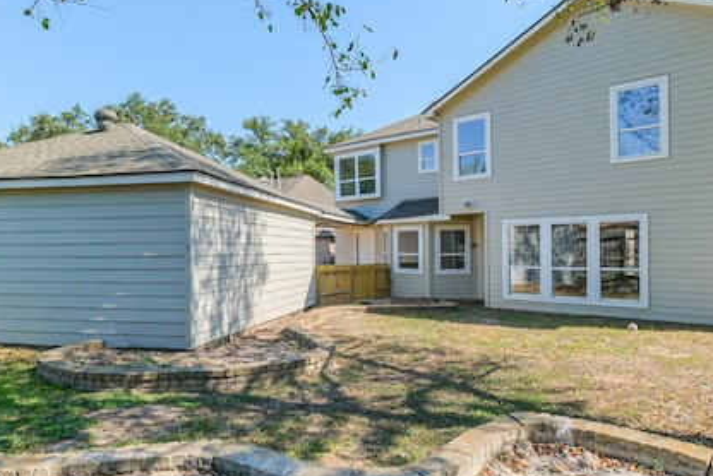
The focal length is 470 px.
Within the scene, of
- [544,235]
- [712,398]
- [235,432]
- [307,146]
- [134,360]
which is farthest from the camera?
[307,146]

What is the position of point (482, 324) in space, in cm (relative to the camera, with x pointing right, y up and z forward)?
(259, -180, 989)

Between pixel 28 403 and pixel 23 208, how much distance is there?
3.80 metres

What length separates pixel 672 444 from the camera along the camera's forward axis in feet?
11.4

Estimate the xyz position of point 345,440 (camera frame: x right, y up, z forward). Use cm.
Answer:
(-10, -167, 385)

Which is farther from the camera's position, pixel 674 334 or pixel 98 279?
pixel 674 334

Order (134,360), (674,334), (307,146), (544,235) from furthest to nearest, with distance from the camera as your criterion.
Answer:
(307,146) → (544,235) → (674,334) → (134,360)

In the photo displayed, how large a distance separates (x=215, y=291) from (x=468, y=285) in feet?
29.8

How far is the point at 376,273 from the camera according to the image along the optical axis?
14.9 meters

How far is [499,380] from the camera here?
5699 millimetres

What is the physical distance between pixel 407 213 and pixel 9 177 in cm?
1048

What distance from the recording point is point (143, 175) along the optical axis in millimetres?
6498

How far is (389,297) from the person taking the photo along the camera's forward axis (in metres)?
15.1

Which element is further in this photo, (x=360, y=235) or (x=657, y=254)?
(x=360, y=235)

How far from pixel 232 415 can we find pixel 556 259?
9128 millimetres

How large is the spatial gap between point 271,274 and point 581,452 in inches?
279

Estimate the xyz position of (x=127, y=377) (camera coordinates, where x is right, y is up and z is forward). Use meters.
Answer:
(-2.56, -1.56, 5.15)

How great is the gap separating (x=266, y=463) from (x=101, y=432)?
174 cm

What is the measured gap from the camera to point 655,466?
3406mm

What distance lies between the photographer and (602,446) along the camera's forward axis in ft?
12.0

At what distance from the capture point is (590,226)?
10773 mm

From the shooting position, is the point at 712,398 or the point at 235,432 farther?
the point at 712,398

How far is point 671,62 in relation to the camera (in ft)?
32.4
